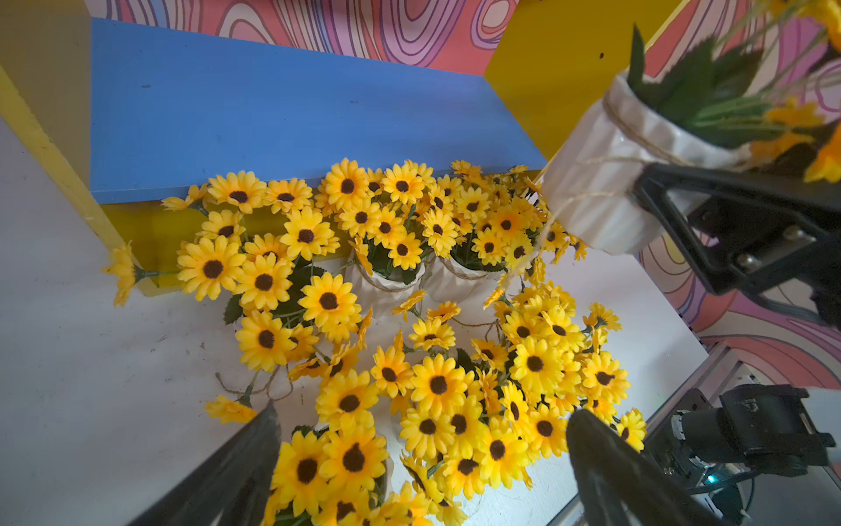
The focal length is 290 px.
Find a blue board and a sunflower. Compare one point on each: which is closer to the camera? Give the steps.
Blue board: pixel (203, 106), depth ≈ 26.0 cm
Sunflower: pixel (241, 190), depth ≈ 20.3 cm
Comparison: 20.3 < 26.0
Closer to the camera: sunflower
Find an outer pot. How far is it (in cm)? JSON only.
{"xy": [620, 137], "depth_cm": 15.9}
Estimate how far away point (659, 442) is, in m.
0.418
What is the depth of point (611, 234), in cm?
18.6
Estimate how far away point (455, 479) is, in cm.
20.1
